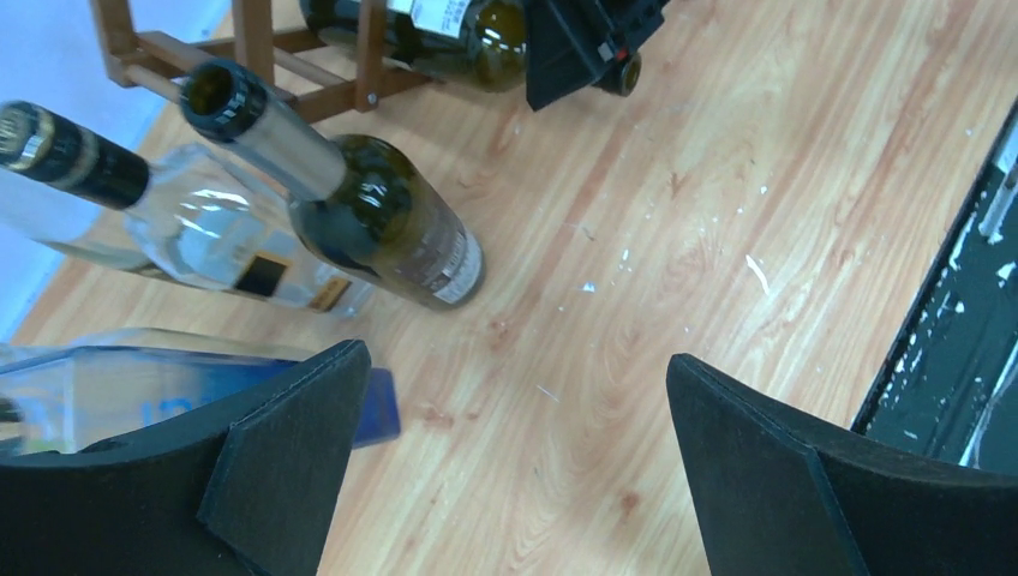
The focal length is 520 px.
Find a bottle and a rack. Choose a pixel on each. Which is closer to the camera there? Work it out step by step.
Bottle: pixel (372, 219), depth ≈ 26.4 cm
Rack: pixel (150, 59), depth ≈ 34.0 cm
Comparison: 26.4 < 34.0
Closer to the camera: bottle
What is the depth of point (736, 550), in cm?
10.0
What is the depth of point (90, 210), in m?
0.33
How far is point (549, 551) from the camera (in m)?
0.41
